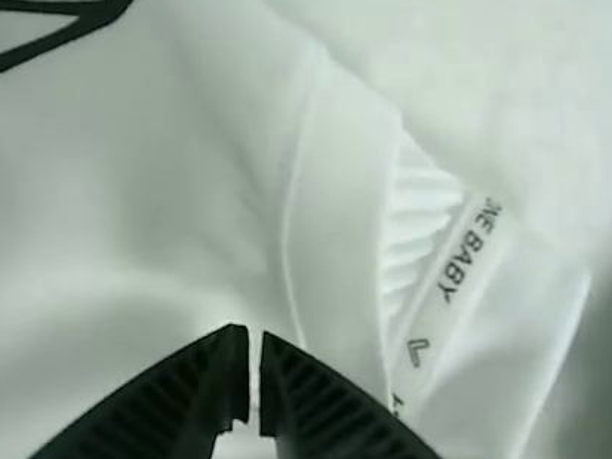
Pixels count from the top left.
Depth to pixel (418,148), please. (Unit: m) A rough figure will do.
0.14 m

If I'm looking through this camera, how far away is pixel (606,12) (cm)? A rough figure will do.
14 cm

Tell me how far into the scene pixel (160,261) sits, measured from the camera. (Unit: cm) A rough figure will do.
14 cm

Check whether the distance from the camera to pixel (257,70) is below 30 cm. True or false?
true

